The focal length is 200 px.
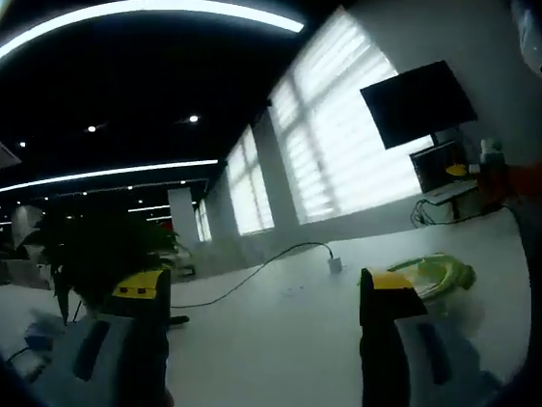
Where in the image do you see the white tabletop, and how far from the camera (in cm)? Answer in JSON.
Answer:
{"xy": [279, 353], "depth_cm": 25.8}

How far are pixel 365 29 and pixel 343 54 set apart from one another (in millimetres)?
356

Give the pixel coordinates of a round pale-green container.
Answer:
(431, 274)

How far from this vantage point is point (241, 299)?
1.904ft

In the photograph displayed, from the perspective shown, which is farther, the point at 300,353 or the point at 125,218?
the point at 125,218

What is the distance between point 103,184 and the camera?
148.98 inches

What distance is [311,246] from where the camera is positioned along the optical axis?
228.4 centimetres

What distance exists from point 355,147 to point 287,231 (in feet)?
4.84

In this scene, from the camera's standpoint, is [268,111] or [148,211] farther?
[148,211]

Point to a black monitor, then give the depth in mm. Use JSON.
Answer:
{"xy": [419, 102], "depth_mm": 765}

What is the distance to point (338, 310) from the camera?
362 mm

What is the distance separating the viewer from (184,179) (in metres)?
5.01

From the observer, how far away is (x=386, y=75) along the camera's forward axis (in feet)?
3.85

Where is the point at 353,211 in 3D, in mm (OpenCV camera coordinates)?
(744, 82, 1737)

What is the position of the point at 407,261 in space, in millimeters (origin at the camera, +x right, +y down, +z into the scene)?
(246, 110, 298)

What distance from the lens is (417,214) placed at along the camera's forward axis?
0.83 metres

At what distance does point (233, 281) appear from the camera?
0.85 m

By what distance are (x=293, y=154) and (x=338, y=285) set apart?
2054 millimetres

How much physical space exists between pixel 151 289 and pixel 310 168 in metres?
2.19

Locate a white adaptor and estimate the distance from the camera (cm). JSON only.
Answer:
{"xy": [335, 264], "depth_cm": 65.0}

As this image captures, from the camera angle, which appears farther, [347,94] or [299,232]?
[299,232]
